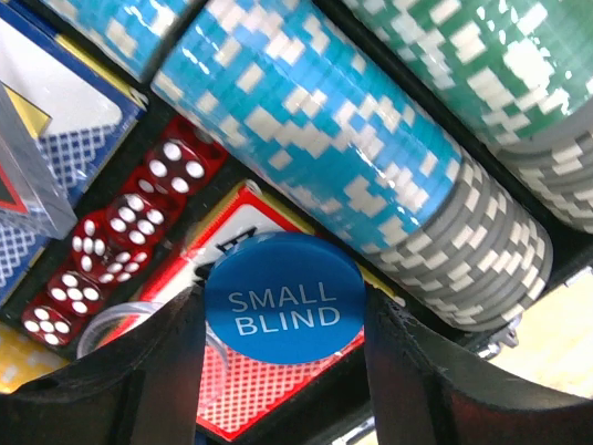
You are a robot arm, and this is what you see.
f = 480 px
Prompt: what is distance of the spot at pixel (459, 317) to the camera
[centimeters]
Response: 13.2 cm.

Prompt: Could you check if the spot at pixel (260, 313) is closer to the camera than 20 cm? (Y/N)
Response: Y.

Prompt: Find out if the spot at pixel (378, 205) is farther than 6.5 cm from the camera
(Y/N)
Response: Y.

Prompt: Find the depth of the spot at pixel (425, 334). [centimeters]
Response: 10.3 cm.

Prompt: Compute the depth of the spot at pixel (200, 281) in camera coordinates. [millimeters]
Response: 148 mm.

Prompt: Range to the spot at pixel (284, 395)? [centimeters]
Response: 17.6 cm.

